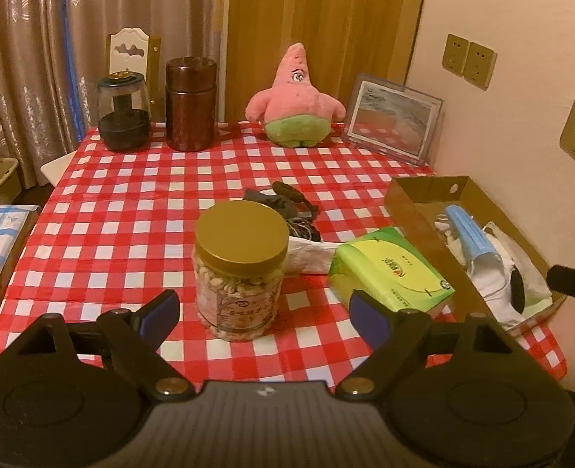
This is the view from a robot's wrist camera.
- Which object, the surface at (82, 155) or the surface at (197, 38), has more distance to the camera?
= surface at (197, 38)
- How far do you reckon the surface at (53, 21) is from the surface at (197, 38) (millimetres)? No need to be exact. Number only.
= 766
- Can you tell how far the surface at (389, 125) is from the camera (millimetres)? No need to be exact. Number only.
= 699
